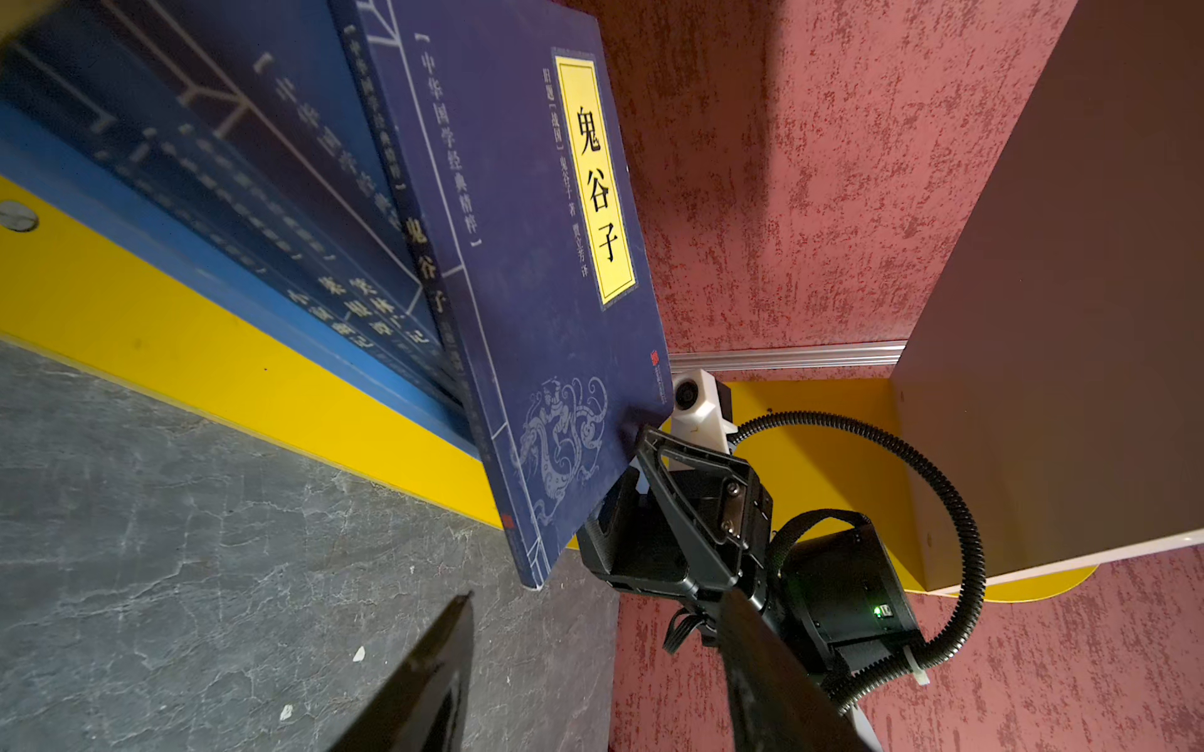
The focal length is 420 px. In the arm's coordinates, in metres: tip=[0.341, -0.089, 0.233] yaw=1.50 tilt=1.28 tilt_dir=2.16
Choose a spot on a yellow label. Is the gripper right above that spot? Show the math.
Yellow label: at (579, 76)
Where the gripper would land: (75, 544)
Gap right in the picture ≈ 0.047 m
Gap up in the picture ≈ 0.176 m
Picture right, in the arm's axes = (cos(yaw), sin(yaw)) = (cos(1.50), sin(1.50)) = (0.071, 0.997)
Picture up, in the arm's axes = (-sin(yaw), cos(yaw)) = (-0.997, 0.071)
Move = gap right · picture right + gap up · picture up = 0.047 · (0.071, 0.997) + 0.176 · (-0.997, 0.071) = (-0.172, 0.059) m
Goal = tip + move = (0.341, -0.089) + (-0.172, 0.059) = (0.169, -0.030) m
Length of the move = √((-0.172)² + 0.059²) = 0.182 m
Lined up (within 0.02 m)? 0.182 ≥ 0.02, so no
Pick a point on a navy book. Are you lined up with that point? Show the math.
Navy book: at (483, 84)
Where the gripper would land: (75, 544)
Gap right in the picture ≈ -0.001 m
Gap up in the picture ≈ 0.135 m
Picture right, in the arm's axes = (cos(yaw), sin(yaw)) = (cos(1.50), sin(1.50)) = (0.071, 0.997)
Picture up, in the arm's axes = (-sin(yaw), cos(yaw)) = (-0.997, 0.071)
Move = gap right · picture right + gap up · picture up = -0.001 · (0.071, 0.997) + 0.135 · (-0.997, 0.071) = (-0.135, 0.009) m
Goal = tip + move = (0.341, -0.089) + (-0.135, 0.009) = (0.206, -0.080) m
Length of the move = √((-0.135)² + 0.009²) = 0.135 m
Lined up (within 0.02 m)? 0.135 ≥ 0.02, so no
